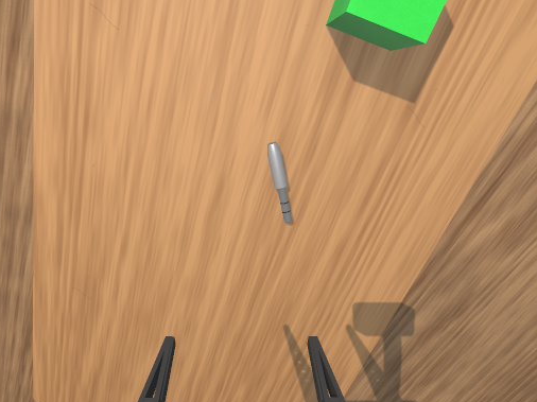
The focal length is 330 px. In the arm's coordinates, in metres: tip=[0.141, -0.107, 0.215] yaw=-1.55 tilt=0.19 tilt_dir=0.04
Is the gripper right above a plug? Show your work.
Plug: at (279, 178)
Spot straight below the gripper: (241, 207)
Offset right in the image ≈ 0.029 m
Offset up in the image ≈ 0.025 m
Image right, in the arm's axes = (cos(yaw), sin(yaw)) = (cos(-1.55), sin(-1.55)) = (0.021, -1.000)
Image up, in the arm's axes = (-sin(yaw), cos(yaw)) = (1.000, 0.021)
Move = offset right × image right + offset up × image up = 0.029 × (0.021, -1.000) + 0.025 × (1.000, 0.021) = (0.026, -0.028) m
Target = tip + move = (0.141, -0.107) + (0.026, -0.028) = (0.167, -0.135) m
Distance to move = √(0.026² + (-0.028)²) = 0.038 m
Lined up (within 0.02 m)? 0.038 ≥ 0.02, so no
